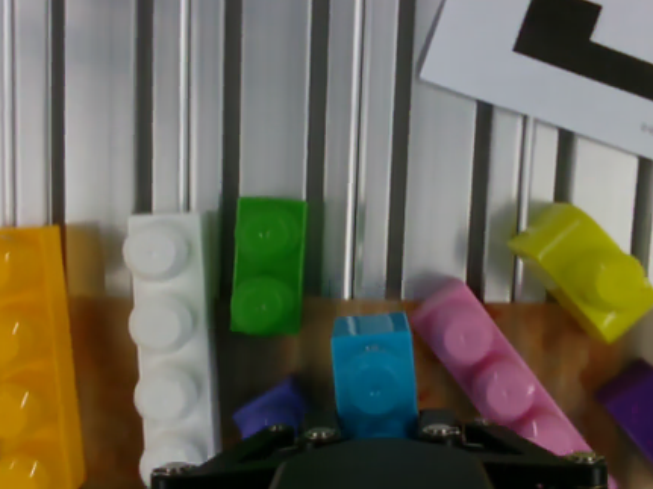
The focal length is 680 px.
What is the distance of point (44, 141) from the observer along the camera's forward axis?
0.33m

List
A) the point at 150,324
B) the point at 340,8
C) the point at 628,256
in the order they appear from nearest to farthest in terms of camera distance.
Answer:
1. the point at 628,256
2. the point at 150,324
3. the point at 340,8

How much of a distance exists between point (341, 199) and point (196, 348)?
97 mm

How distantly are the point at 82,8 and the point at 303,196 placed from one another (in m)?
0.13

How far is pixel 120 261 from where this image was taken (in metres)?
0.34

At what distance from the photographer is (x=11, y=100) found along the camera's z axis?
33.1 cm

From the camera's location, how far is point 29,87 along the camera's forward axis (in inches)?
12.99

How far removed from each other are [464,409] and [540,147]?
13.5cm

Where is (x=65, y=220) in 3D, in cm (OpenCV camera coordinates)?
(-12.3, -1.1, 33.6)

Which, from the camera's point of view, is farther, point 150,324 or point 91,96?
point 91,96

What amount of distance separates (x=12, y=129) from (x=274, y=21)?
0.431 ft

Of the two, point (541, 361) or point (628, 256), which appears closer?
point (628, 256)

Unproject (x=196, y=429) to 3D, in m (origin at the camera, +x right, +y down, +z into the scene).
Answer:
(-0.059, 0.084, 0.317)

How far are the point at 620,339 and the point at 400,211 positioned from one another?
128mm

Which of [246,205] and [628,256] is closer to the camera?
[628,256]

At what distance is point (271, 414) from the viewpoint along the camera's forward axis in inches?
12.15

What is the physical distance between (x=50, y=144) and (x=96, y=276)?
6.5 centimetres

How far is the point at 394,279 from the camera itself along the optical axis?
334 mm

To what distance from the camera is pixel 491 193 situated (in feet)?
1.08

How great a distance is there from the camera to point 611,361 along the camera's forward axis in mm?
334

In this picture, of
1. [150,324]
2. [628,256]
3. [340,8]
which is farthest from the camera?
[340,8]

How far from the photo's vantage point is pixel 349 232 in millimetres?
333

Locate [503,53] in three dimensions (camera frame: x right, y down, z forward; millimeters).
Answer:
(84, -90, 318)
